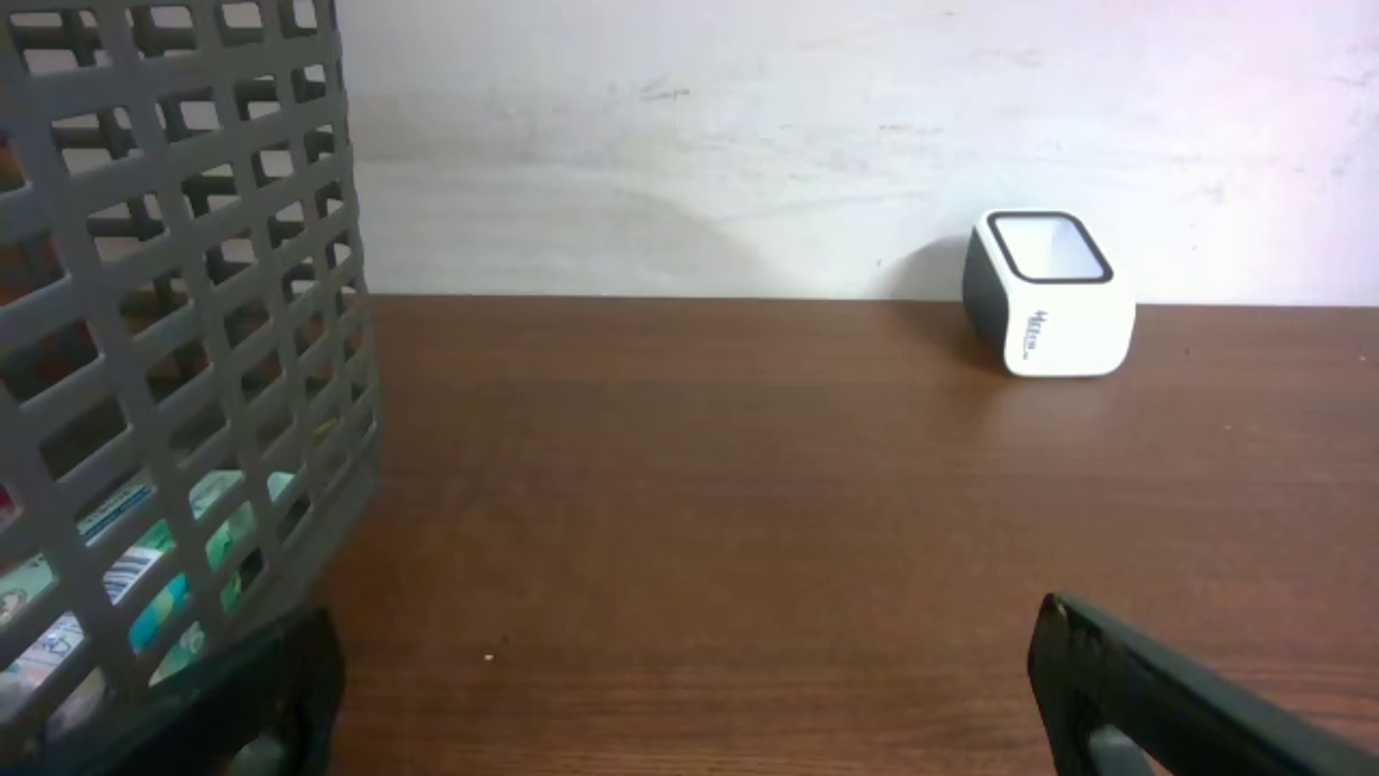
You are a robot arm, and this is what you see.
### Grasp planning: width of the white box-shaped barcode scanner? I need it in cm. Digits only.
12.1

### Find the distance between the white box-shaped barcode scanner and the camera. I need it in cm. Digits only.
47.7

